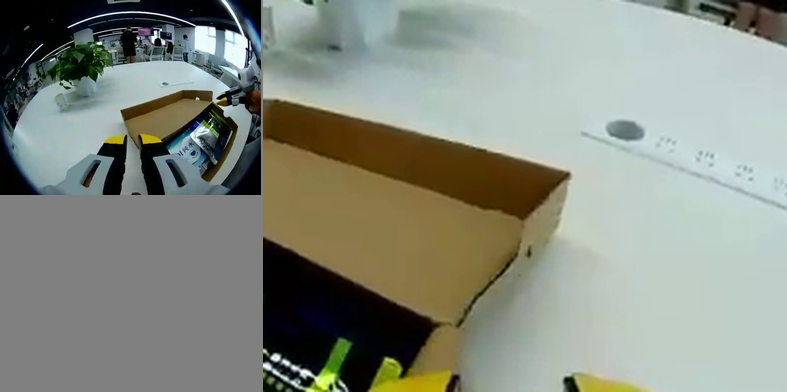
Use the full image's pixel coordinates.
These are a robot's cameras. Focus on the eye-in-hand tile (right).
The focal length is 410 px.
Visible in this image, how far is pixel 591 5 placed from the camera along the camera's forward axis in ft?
2.731

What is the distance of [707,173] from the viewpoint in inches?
14.43

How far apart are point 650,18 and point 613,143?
528 millimetres

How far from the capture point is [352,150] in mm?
324

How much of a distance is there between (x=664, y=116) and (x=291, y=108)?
1.284ft

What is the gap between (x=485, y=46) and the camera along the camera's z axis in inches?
23.66

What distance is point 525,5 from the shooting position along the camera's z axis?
2.663 ft

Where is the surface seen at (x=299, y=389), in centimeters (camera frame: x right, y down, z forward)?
(-8.5, 7.5, 12.9)

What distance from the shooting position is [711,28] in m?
0.772

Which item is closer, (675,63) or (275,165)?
(275,165)

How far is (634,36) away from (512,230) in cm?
54.5

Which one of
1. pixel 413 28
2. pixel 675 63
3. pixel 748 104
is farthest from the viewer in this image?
pixel 413 28

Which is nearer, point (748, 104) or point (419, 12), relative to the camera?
point (748, 104)

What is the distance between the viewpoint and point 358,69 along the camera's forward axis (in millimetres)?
530

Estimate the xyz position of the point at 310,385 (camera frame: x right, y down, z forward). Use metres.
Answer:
(-0.080, 0.073, 0.132)

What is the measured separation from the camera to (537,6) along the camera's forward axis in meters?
0.803

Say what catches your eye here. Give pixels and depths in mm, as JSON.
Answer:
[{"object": "raised lid", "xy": [370, 216], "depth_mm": 234}]

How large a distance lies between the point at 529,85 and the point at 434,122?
0.135 meters
